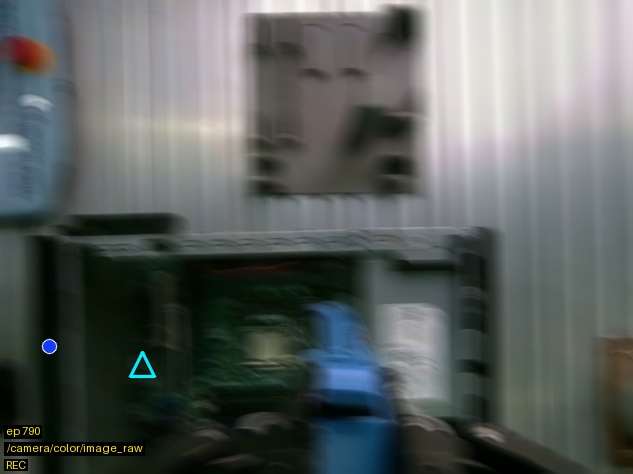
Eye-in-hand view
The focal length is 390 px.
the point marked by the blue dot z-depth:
30 centimetres
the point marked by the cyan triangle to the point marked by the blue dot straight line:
16 centimetres
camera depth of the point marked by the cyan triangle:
45 centimetres
